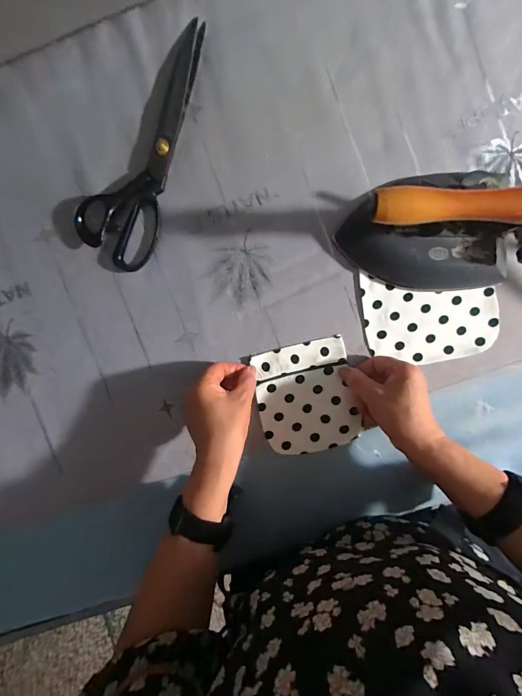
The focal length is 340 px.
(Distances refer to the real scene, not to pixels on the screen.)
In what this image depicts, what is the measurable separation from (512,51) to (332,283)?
0.331 metres

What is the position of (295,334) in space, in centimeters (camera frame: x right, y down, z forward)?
(4.3, -1.7, 42.0)

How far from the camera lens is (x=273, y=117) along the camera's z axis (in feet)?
1.329

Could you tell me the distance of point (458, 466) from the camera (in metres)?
0.315

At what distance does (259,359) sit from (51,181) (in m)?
0.343

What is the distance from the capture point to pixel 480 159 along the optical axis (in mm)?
399

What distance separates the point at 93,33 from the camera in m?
0.403

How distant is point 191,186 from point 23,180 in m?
0.220

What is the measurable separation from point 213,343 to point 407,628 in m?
0.321

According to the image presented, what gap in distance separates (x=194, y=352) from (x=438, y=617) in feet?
1.099

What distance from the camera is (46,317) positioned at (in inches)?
17.21

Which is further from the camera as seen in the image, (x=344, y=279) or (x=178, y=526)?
(x=344, y=279)

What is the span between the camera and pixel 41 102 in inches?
16.44

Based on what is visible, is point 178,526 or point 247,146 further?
point 247,146

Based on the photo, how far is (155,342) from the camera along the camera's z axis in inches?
16.98

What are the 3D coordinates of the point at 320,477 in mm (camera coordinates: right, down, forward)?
(76, 165, 426)

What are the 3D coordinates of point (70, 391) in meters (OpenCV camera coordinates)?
(-0.250, 0.058, 0.441)

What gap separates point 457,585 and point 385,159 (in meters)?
0.426

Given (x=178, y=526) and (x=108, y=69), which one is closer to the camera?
(x=178, y=526)

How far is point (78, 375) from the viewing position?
1.441 feet

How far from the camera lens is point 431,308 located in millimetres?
411
